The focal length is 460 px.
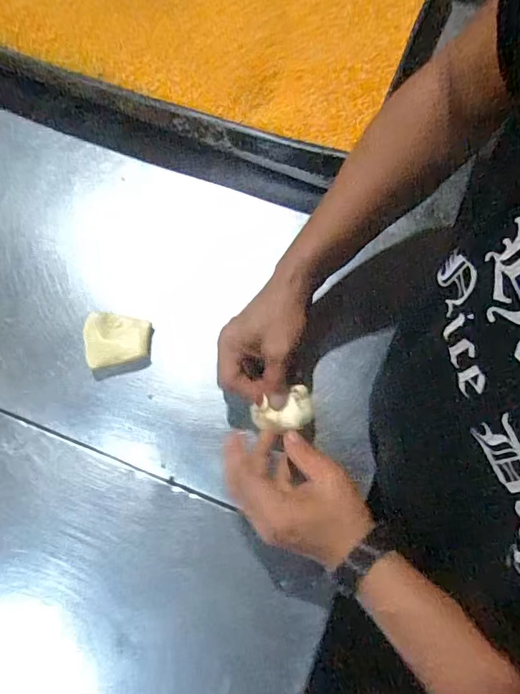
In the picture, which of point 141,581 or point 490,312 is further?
point 141,581

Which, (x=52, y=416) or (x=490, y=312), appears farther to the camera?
(x=52, y=416)

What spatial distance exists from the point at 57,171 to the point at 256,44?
0.916ft

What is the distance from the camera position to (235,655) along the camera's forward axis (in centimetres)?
41.1

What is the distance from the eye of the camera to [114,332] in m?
0.456

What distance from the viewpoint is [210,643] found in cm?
41.3

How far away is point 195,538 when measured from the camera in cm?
42.7

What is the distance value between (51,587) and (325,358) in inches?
12.99

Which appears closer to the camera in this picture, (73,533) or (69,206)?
(73,533)

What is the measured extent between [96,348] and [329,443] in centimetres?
24.5

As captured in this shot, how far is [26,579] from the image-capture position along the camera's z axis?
1.366ft

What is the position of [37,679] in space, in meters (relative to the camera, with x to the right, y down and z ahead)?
(-0.193, 0.287, 0.402)

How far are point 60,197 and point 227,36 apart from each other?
0.910ft

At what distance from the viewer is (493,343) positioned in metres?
0.232

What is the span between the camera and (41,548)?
422 millimetres

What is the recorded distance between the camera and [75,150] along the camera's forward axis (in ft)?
1.723

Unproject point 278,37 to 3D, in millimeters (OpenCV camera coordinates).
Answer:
(22, -370, 556)

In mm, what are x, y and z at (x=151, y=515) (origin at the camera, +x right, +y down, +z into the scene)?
(-101, 157, 433)

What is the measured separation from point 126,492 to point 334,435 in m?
0.206

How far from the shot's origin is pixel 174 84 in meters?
0.533

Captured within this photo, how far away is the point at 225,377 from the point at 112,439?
0.137 m

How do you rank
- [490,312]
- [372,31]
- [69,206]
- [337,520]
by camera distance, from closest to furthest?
[490,312] < [337,520] < [69,206] < [372,31]

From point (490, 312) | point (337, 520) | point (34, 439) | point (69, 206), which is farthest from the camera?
point (69, 206)
